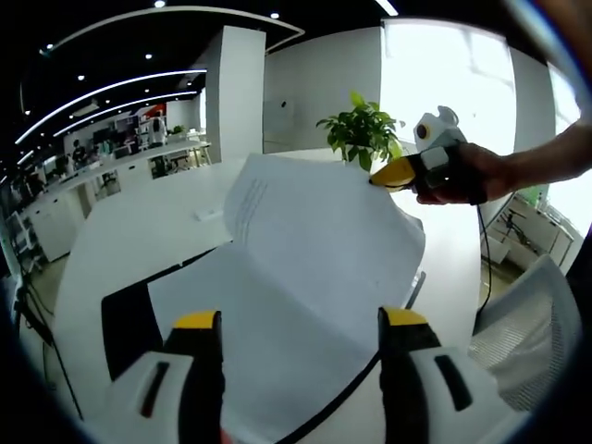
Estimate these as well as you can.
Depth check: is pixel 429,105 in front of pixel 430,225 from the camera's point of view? No
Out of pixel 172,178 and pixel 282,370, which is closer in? pixel 282,370
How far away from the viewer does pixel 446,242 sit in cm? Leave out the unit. 37.2
